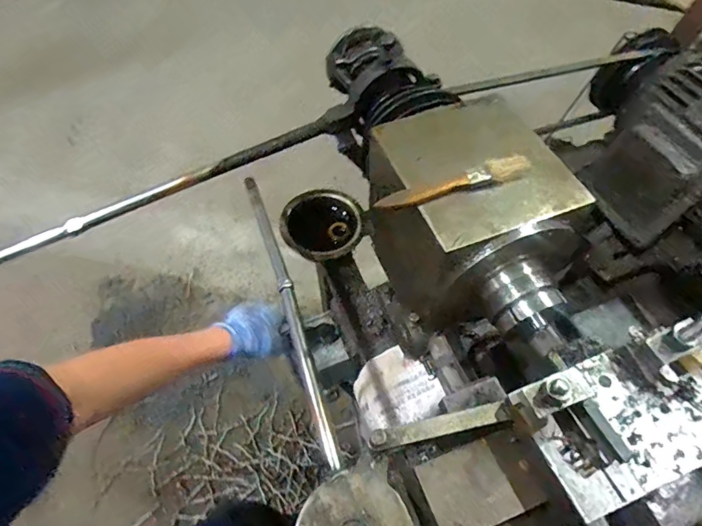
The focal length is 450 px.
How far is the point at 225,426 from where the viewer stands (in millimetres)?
1298

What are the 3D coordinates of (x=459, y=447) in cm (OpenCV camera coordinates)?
(10.4, 17.6, 43.5)

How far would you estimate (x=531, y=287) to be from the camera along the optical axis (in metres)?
0.42

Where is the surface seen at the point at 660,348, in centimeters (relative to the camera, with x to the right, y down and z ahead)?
(27.8, 7.6, 40.8)

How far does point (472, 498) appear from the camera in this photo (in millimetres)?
408

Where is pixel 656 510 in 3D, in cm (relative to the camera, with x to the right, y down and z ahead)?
(27.7, 22.4, 41.4)

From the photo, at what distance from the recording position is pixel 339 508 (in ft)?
1.31

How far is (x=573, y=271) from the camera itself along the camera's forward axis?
683 mm

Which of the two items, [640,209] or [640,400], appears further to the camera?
[640,209]

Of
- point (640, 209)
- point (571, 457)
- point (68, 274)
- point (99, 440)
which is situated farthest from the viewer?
point (68, 274)

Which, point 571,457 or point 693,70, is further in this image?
point 693,70

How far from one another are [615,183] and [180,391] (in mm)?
1257

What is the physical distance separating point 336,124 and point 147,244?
1.25 meters

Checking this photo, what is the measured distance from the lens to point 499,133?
1.490 feet

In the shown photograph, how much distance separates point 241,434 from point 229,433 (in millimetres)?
35

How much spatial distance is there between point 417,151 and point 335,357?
38.0 centimetres

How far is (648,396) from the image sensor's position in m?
0.41

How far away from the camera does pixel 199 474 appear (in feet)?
4.01

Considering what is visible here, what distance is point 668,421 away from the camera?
404 mm

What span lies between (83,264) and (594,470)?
1.66 meters

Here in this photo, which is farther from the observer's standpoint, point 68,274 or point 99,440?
point 68,274

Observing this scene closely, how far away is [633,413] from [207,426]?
1.15 metres

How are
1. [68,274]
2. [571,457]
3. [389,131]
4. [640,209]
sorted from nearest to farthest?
[571,457] < [389,131] < [640,209] < [68,274]
